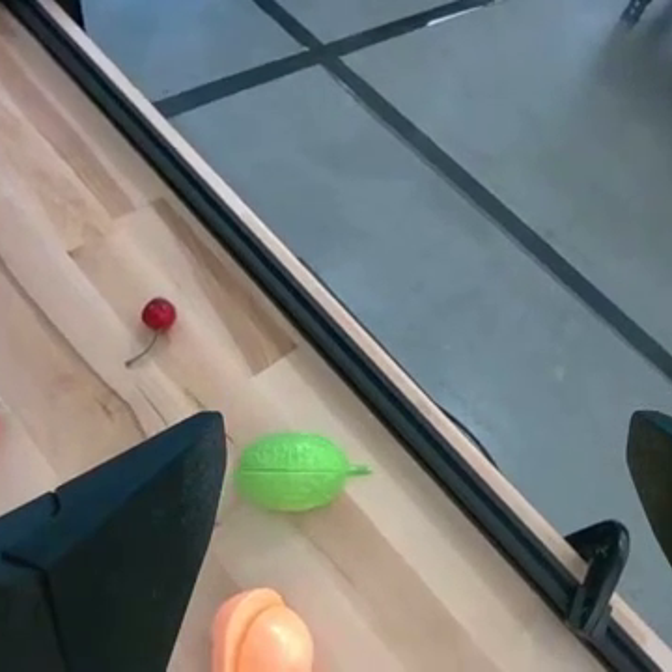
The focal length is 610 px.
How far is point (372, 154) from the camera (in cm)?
183.2
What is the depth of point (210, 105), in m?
1.766
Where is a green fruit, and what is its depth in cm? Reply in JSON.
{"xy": [292, 475], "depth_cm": 36.1}
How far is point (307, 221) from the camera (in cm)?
163.3
